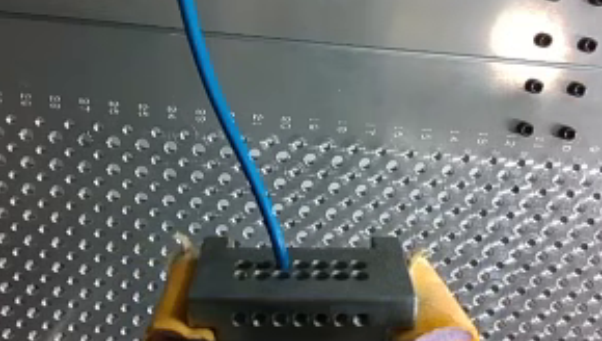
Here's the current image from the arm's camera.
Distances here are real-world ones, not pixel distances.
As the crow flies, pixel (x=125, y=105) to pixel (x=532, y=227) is 0.31m.
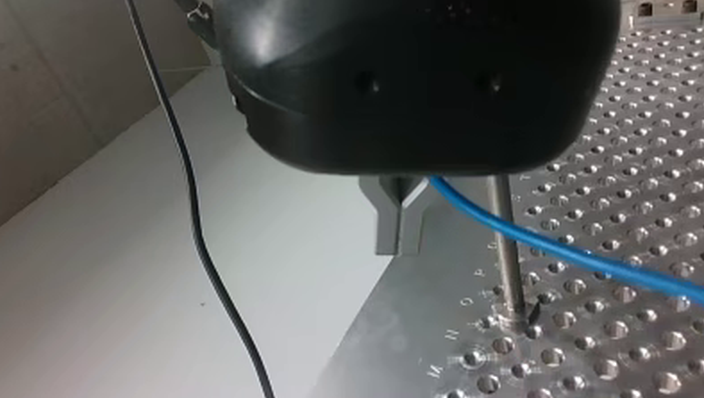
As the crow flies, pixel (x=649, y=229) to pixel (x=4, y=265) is 2.11m.
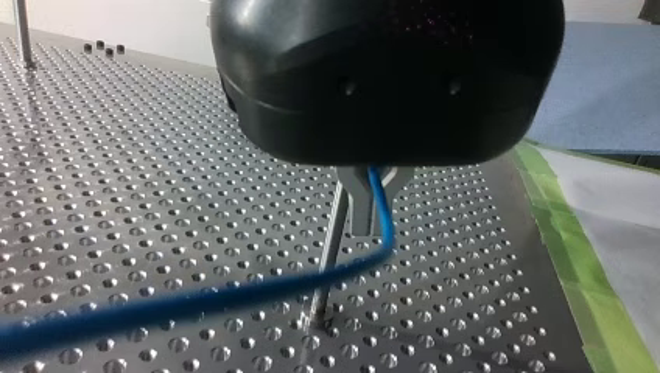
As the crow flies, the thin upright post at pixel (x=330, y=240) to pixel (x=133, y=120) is 0.31m.
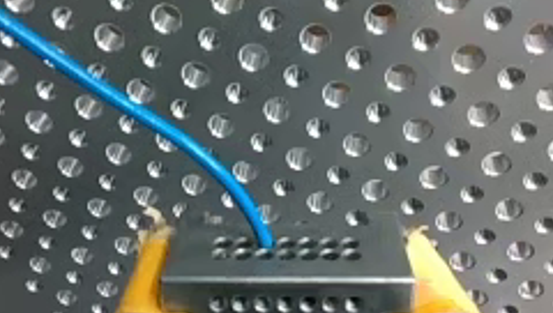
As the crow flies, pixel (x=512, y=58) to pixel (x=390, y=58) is 0.03m.
